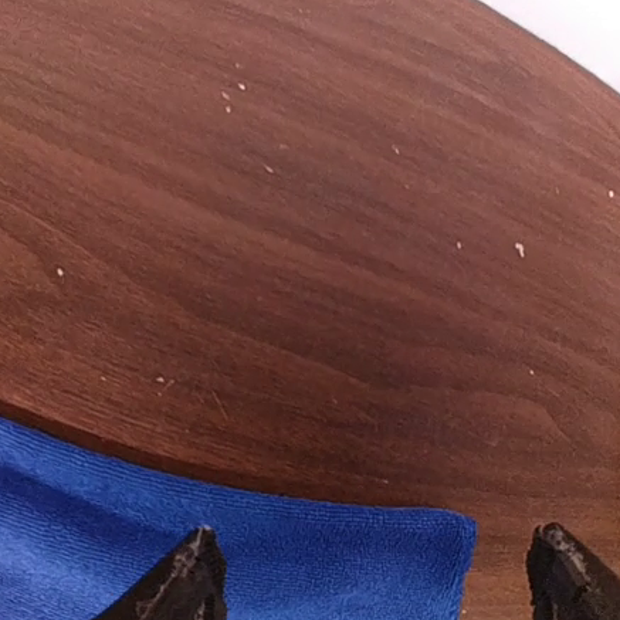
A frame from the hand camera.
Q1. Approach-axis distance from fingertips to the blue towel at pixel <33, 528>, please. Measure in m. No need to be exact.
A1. The blue towel at pixel <33, 528> lies ahead of the gripper tips, along the gripper axis, by 0.01m.

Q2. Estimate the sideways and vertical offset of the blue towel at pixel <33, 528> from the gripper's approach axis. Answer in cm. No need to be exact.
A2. Aligning the claw with the blue towel at pixel <33, 528> in the end effector's frame takes 10cm to the left and 2cm down.

